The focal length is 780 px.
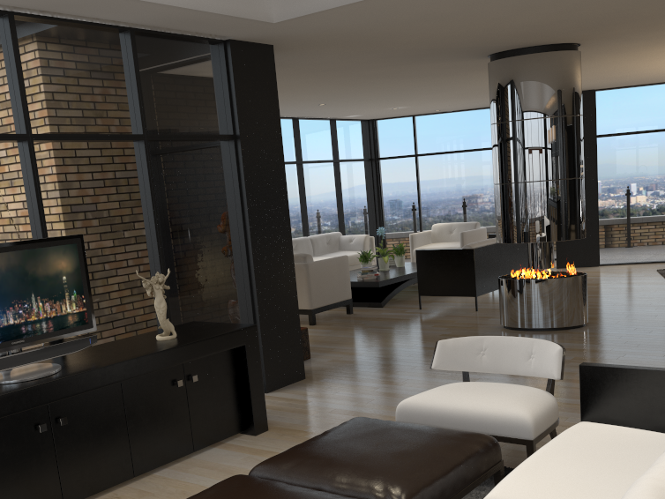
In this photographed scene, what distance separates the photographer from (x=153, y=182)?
17.9ft

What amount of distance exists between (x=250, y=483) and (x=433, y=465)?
2.42ft

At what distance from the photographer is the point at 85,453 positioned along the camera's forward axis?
421 cm

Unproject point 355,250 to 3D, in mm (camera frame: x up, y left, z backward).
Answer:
(-28, -385, -12838)

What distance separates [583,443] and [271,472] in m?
1.28

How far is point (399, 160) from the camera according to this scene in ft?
47.3

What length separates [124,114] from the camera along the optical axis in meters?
5.37

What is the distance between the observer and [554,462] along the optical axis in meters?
2.83

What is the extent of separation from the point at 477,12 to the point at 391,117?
28.1 ft

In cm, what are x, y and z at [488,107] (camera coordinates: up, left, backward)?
(245, -272, -1382)

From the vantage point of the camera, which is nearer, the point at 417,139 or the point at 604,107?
the point at 604,107

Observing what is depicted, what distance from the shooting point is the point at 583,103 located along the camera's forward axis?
40.0ft

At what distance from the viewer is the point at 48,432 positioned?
4040mm

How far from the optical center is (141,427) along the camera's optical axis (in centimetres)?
451

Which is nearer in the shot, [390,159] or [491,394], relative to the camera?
[491,394]

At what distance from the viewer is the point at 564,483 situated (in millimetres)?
2632

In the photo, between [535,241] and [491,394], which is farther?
[535,241]

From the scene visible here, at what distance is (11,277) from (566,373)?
409cm

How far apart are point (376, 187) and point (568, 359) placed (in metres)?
8.30

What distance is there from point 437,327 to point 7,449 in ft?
17.5

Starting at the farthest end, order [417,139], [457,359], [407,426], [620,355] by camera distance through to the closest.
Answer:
1. [417,139]
2. [620,355]
3. [457,359]
4. [407,426]

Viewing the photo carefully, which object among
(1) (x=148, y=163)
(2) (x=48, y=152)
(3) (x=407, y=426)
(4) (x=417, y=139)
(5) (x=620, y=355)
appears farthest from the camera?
(4) (x=417, y=139)

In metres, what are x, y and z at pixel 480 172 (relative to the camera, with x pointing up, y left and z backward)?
(1.36, -2.63, -14.02)
